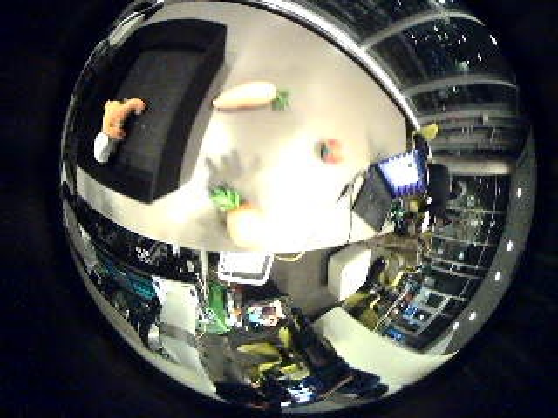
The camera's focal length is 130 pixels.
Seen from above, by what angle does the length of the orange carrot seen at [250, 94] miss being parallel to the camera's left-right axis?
14°
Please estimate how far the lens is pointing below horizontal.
64°
